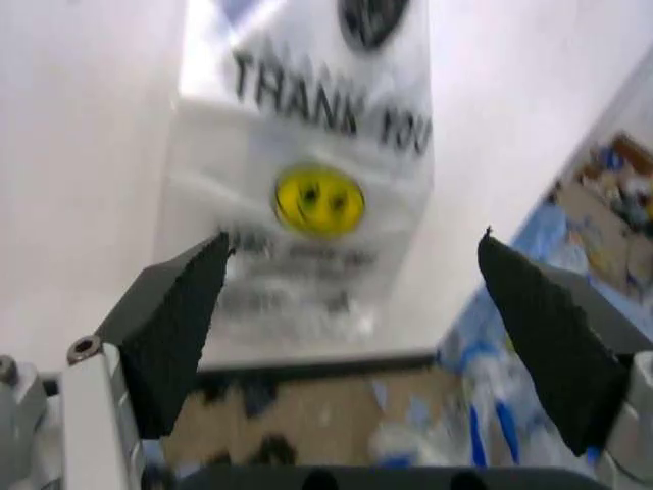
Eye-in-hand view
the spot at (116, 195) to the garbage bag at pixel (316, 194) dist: 215 mm
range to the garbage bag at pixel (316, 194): 368 mm
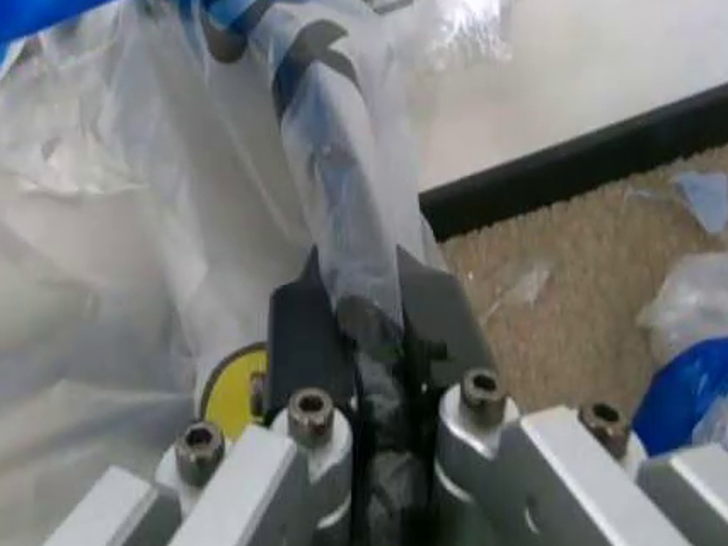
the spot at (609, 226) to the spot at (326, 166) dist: 453 mm
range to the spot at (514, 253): 516 mm
